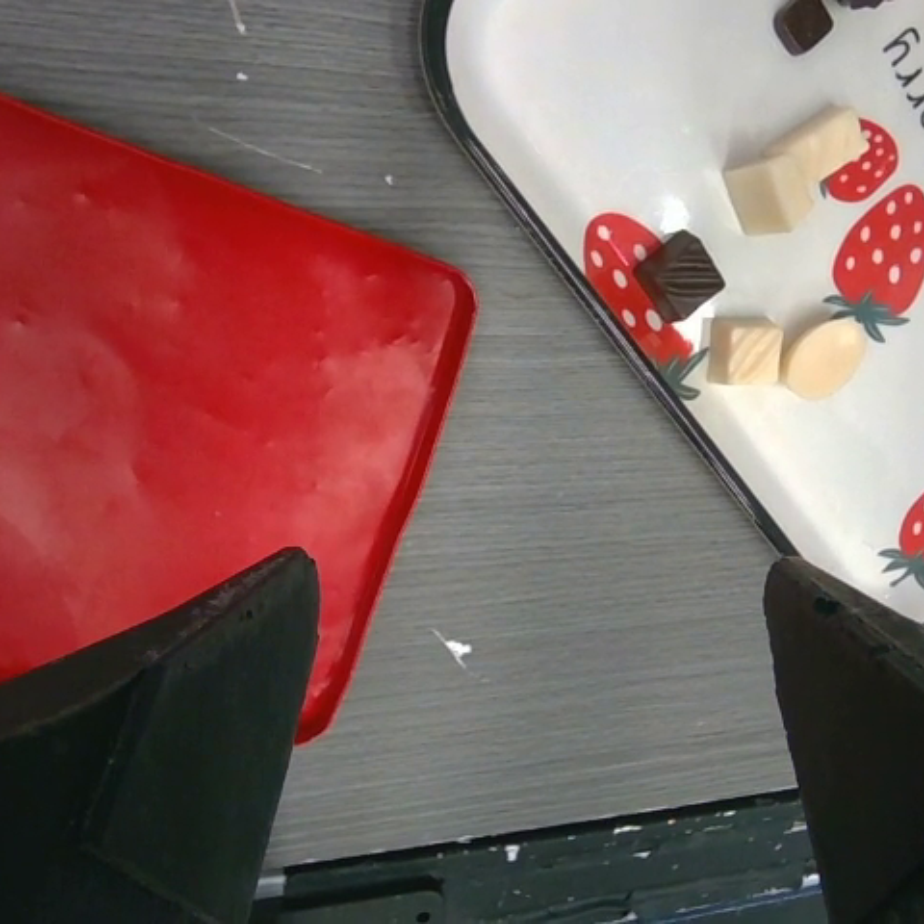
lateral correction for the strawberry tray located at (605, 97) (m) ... right by 0.022
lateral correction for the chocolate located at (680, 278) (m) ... right by 0.051
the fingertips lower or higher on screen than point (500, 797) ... higher
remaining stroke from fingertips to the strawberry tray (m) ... 0.213
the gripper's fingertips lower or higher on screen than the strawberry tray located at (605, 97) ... lower
